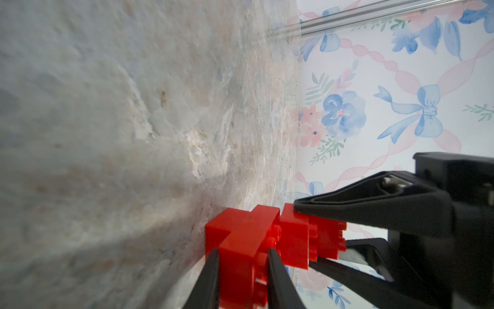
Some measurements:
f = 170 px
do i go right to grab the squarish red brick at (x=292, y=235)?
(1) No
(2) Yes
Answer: 2
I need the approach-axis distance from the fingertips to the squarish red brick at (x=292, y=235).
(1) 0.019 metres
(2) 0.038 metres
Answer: 1
